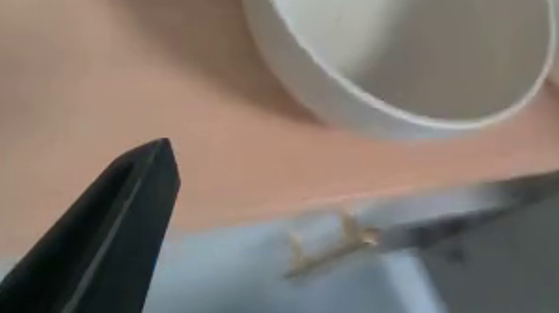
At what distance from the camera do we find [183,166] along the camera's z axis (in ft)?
0.75

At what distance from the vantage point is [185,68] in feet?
0.81

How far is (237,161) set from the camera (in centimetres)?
23.9

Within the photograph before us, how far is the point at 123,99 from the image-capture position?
23.2 cm

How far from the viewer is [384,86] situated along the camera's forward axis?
284 mm

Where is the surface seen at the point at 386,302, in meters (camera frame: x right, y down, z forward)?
(0.194, 0.264, 1.072)

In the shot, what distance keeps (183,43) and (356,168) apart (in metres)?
0.09

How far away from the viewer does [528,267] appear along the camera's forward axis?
2.547 feet

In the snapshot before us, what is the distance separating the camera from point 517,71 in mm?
257

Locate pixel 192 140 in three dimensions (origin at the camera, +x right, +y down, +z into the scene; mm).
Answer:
(-32, -6, 235)

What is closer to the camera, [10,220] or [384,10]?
[10,220]

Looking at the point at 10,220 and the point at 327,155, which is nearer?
the point at 10,220

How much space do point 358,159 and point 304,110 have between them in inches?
1.22

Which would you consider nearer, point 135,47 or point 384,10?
point 135,47

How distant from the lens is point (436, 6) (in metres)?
0.30

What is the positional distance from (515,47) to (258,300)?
0.79 m

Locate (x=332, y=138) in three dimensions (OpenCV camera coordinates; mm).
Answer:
(23, -7, 260)

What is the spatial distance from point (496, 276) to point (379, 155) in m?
0.65

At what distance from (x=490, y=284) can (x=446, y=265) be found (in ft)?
0.29

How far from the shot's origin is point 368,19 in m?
0.30
